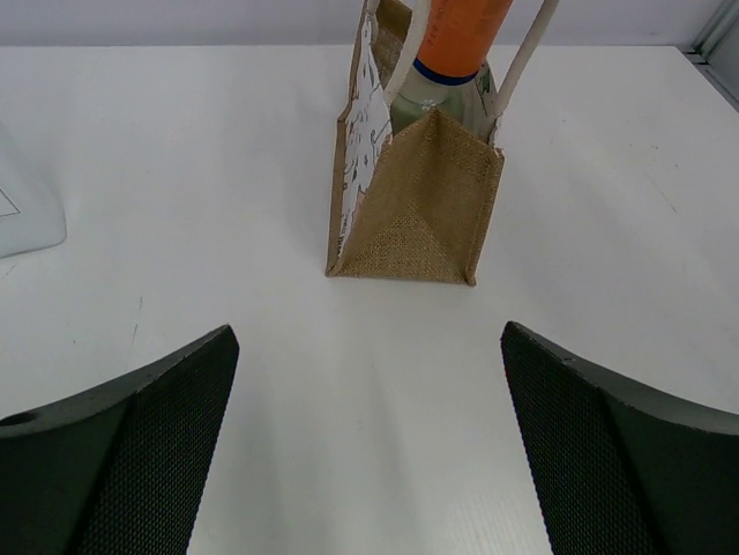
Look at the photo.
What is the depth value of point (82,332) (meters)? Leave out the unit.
0.355

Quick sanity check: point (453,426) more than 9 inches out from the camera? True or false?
true

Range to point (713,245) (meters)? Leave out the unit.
0.486

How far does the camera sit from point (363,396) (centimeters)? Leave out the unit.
35.3

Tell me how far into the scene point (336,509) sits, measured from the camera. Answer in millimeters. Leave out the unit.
308

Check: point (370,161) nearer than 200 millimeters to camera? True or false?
false

